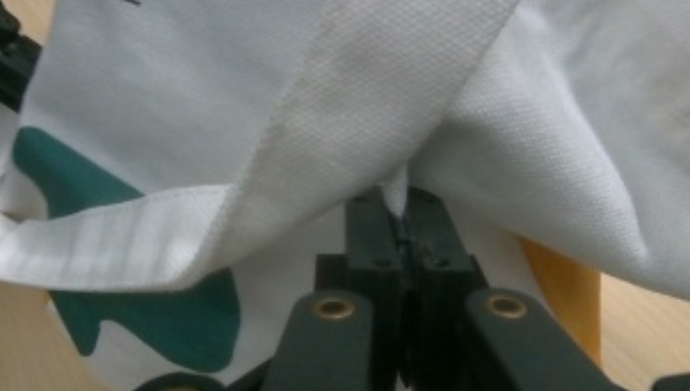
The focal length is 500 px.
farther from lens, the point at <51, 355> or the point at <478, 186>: the point at <51, 355>
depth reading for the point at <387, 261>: 8.0 cm
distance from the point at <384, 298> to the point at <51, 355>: 24.4 cm
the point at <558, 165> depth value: 9.2 cm
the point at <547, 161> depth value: 9.2 cm
